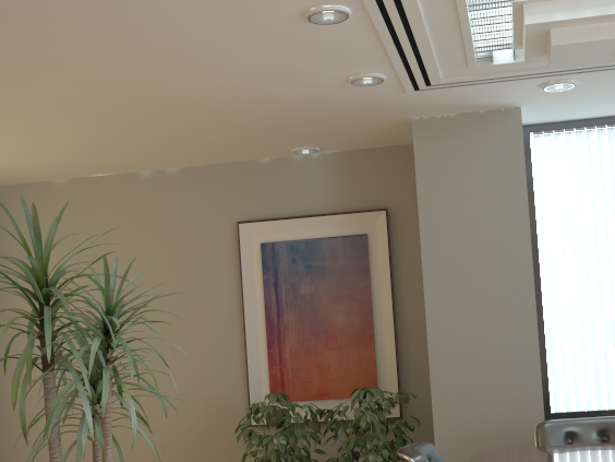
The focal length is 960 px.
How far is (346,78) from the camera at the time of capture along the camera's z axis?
5936mm

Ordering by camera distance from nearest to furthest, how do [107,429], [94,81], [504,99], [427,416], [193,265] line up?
[107,429], [94,81], [504,99], [427,416], [193,265]

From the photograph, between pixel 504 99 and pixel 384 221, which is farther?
pixel 384 221

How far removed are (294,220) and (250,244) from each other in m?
0.44

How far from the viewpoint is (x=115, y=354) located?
27.6ft

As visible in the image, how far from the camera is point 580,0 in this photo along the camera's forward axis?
474 centimetres

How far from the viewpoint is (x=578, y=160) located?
297 inches

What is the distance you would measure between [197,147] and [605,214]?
10.7 feet

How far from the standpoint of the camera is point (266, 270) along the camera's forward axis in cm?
815

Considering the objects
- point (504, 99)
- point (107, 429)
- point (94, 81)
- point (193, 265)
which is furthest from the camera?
point (193, 265)

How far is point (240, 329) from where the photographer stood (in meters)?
8.20

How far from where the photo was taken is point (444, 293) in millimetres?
6927

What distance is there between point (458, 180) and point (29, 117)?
2.98m

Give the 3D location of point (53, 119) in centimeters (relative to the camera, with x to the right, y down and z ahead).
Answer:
(-168, -73, 654)

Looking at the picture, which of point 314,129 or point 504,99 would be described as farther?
point 314,129

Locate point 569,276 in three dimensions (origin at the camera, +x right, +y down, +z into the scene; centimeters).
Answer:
(207, 36, 748)

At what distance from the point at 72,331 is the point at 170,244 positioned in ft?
16.1

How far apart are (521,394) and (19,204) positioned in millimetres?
4768

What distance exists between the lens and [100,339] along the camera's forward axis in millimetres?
3279

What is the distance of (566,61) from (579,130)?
252cm

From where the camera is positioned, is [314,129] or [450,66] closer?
[450,66]

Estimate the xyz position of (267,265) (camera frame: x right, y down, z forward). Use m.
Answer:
(-0.33, 0.30, 8.15)

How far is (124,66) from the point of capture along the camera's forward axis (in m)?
5.44
